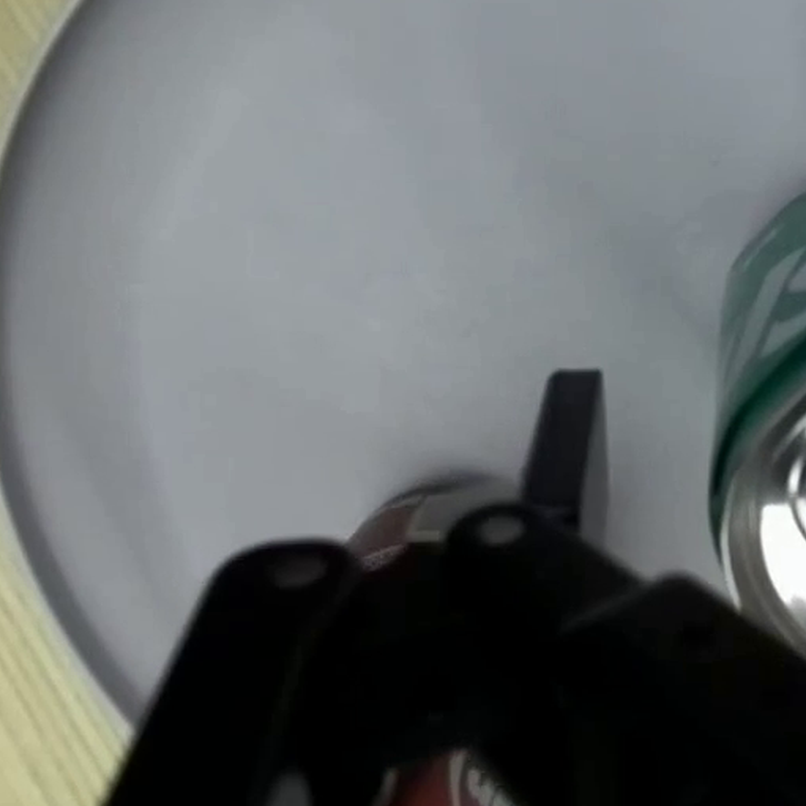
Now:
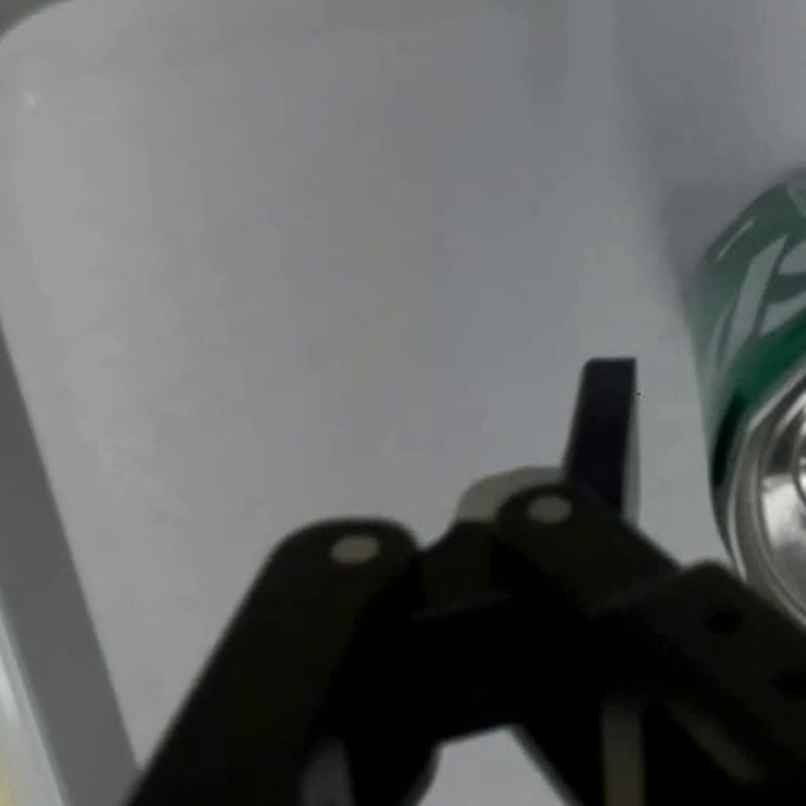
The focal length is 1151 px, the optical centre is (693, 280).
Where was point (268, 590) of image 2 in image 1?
on the gripper
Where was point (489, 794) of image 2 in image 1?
out of view
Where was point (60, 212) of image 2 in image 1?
out of view
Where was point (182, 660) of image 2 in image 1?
out of view
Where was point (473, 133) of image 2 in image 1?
out of view
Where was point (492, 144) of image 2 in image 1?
out of view
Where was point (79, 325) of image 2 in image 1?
out of view
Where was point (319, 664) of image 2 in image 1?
on the gripper
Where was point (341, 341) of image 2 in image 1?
out of view
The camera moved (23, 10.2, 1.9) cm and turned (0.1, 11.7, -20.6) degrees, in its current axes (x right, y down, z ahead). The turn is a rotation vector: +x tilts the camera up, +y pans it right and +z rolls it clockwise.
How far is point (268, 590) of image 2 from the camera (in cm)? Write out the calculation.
Same point in image 1: it moves with the camera, so can't triangulate
Depth ≈ 10.3 cm
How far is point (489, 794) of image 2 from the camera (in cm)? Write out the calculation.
Same point in image 1: out of view, so can't triangulate
Depth ≈ 27.9 cm
